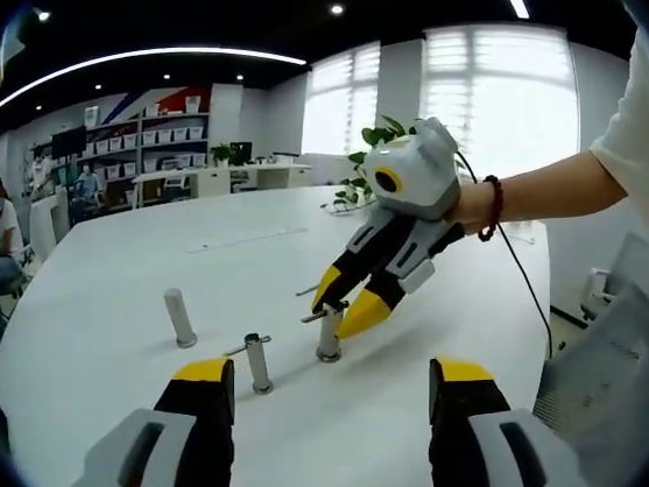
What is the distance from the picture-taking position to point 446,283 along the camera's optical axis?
1.302 feet

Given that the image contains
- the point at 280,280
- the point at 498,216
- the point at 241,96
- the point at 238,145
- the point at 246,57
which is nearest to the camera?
the point at 498,216

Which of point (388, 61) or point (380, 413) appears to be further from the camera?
point (388, 61)

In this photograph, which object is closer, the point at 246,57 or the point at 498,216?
the point at 498,216

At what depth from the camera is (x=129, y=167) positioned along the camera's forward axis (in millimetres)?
3567

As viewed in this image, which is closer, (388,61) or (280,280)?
(280,280)

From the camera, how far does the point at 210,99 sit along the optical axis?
14.165ft

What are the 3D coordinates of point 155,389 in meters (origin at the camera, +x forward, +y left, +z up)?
(0.159, 0.160, -0.135)

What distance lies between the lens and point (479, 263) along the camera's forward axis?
19.37 inches

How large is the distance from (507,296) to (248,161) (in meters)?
3.865

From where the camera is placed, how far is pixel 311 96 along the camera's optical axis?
4.039 meters

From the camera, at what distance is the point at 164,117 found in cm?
373.8

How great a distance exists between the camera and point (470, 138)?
2.055m

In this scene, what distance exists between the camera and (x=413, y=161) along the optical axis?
0.576 feet

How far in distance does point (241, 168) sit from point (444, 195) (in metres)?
3.384

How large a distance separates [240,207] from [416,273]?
740 millimetres

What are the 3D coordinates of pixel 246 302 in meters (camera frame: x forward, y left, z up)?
(0.314, 0.106, -0.079)

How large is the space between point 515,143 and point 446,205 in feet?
7.980

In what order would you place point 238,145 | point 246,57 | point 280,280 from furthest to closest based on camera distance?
1. point 246,57
2. point 238,145
3. point 280,280

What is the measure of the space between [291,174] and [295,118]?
1.881 m

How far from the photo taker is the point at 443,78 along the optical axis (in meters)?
2.092

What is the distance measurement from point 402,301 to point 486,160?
2.393 metres

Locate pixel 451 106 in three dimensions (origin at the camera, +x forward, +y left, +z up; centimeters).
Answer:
(212.4, -136.9, 150.7)
